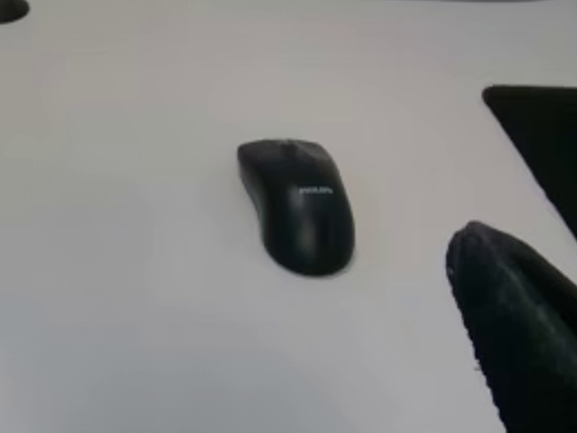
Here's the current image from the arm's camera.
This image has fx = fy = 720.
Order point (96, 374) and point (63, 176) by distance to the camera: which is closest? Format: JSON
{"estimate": "point (96, 374)"}
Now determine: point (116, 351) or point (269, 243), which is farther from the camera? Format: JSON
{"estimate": "point (269, 243)"}
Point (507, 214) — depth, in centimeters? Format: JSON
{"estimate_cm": 51.3}
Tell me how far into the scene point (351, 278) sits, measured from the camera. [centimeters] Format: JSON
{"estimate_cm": 43.5}
